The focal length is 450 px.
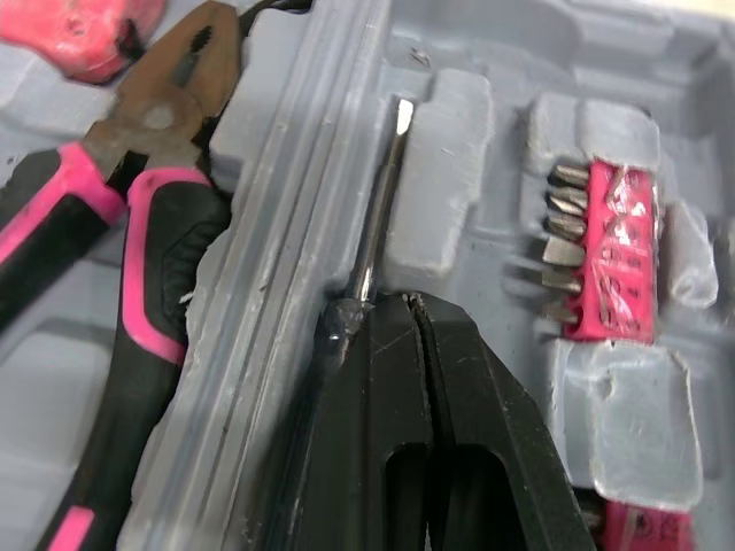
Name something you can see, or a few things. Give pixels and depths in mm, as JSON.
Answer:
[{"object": "thin metal shaft", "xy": [379, 218], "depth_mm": 108}]

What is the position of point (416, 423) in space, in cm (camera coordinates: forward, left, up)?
(6.0, -0.6, -2.0)

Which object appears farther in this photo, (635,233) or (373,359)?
(635,233)

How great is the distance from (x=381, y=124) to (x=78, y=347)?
86mm

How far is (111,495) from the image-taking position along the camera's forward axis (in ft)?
0.267

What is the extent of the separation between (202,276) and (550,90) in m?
0.114

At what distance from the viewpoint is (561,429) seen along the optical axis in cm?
9.3

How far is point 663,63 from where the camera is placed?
0.141m

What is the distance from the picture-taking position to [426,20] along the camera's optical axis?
0.136 meters

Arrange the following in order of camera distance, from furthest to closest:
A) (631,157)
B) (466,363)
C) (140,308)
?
1. (631,157)
2. (140,308)
3. (466,363)

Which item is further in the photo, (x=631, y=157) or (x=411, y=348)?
(x=631, y=157)

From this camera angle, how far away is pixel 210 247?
0.330 ft

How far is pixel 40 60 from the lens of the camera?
0.377 feet

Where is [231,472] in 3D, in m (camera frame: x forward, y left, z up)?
(0.081, 0.025, -0.035)

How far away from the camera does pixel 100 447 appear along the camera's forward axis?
8.3 cm

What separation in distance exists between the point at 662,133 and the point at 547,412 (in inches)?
3.73

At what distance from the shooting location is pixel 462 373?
6.7cm

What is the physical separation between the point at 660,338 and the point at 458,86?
0.083m
